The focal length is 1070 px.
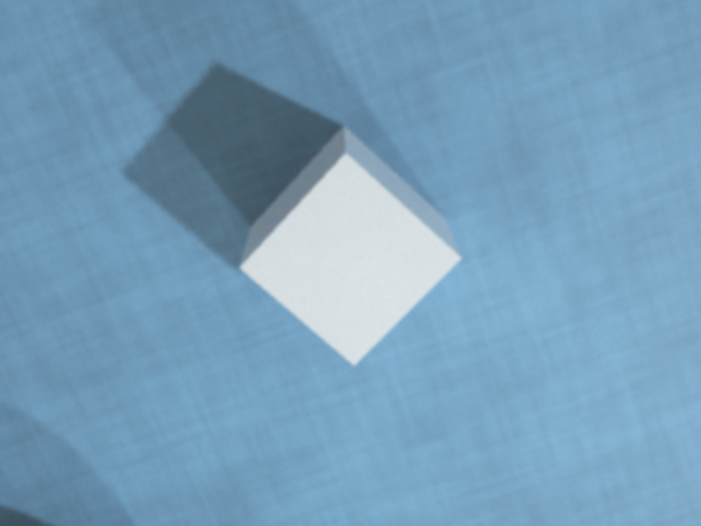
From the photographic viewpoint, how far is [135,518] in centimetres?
41.3

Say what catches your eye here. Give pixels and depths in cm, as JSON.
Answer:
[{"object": "block", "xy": [349, 246], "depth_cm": 33.2}]

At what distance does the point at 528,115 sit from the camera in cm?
37.0

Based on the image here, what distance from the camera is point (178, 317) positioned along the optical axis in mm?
389

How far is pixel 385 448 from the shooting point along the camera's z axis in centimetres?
40.6

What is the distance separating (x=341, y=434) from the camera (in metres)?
0.40

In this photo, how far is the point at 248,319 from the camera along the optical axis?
0.39m

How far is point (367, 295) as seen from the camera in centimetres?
33.6
